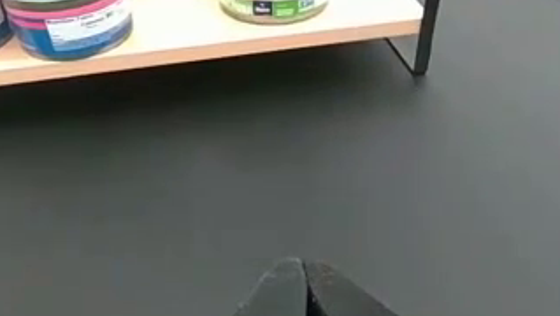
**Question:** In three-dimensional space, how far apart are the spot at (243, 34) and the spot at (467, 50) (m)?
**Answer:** 0.190 m

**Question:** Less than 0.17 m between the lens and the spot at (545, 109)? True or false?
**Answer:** False

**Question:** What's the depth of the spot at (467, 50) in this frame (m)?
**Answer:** 0.474 m

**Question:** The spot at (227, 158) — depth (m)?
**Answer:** 0.371 m

